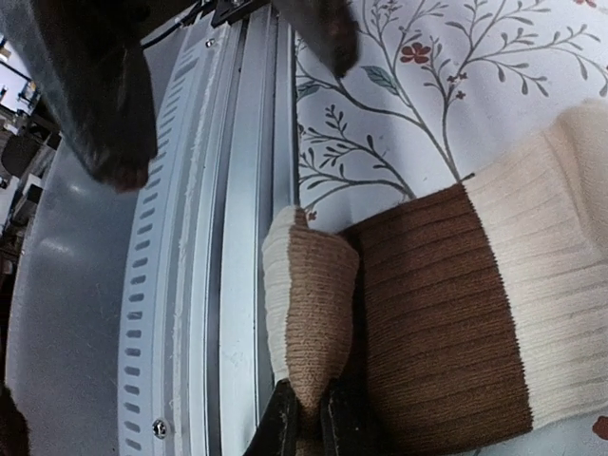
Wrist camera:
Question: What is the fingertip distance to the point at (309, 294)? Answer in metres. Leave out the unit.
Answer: 0.033

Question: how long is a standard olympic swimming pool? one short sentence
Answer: An Olympic swimming pool is 50 metres long.

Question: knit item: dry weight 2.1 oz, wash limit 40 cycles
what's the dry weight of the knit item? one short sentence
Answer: The knit item's dry weight is 2.1 oz.

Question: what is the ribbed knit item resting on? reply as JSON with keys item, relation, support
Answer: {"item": "ribbed knit item", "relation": "on", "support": "patterned white fabric"}

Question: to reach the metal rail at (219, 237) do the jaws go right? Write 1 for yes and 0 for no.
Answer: 0

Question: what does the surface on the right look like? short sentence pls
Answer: It's a white surface printed with thin branches, leaves and small red flowers.

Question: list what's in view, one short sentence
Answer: A ribbed brown and cream knit item, a patterned white fabric, pale metal rails with a slotted strip, and dark gripper parts.

